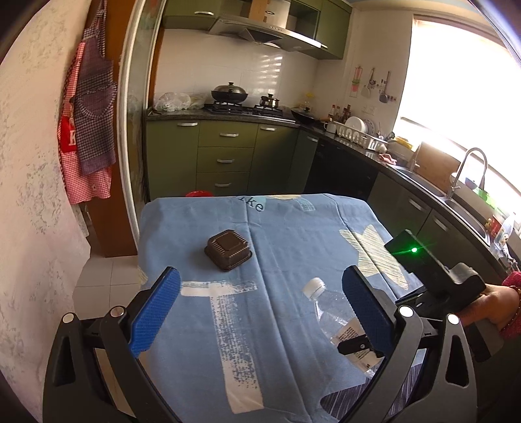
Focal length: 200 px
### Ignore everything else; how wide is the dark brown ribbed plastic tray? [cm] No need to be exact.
7 cm.

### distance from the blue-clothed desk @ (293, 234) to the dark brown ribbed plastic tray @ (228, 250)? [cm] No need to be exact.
17 cm.

